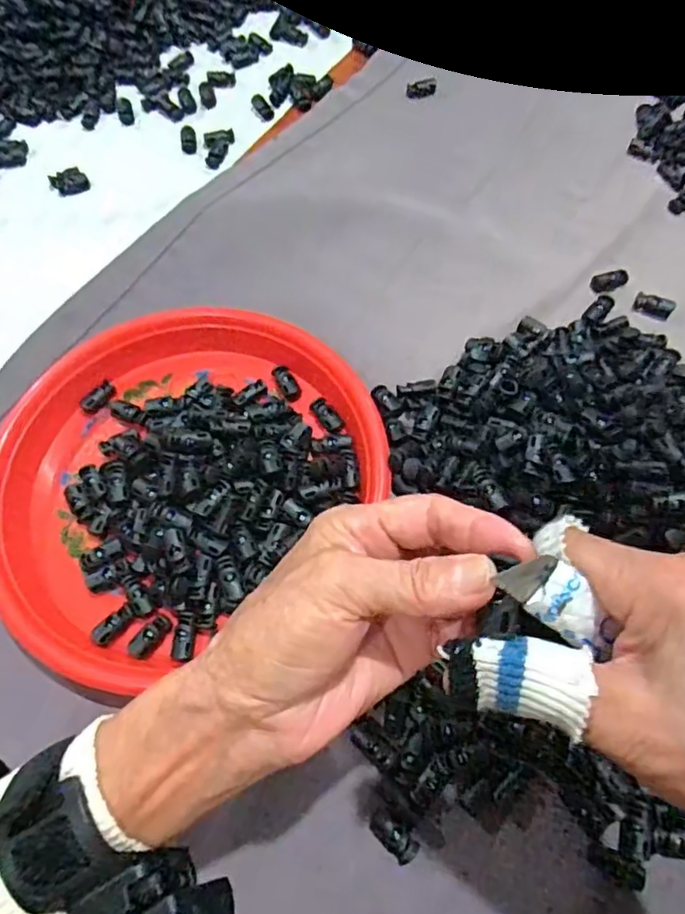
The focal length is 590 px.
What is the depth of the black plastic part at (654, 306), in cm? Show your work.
Edge pixels: (633, 300), (672, 312)
Real size ≈ 3.0 cm
Apparent size = √((672 − 633)² + (312 − 300)²) = 41 px
Depth = focal length × real size ÷ apparent size = 590 × 3.0 ÷ 41 = 43.2 cm
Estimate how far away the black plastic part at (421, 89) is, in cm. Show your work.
Edge pixels: (405, 94), (436, 85)
Real size ≈ 3.1 cm
Apparent size = √((436 − 405)² + (94 − 85)²) = 32 px
Depth = focal length × real size ÷ apparent size = 590 × 3.1 ÷ 32 = 57.2 cm
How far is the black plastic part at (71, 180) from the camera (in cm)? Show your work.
Edge pixels: (52, 189), (87, 176)
Real size ≈ 3.3 cm
Apparent size = √((87 − 52)² + (189 − 176)²) = 37 px
Depth = focal length × real size ÷ apparent size = 590 × 3.3 ÷ 37 = 52.6 cm
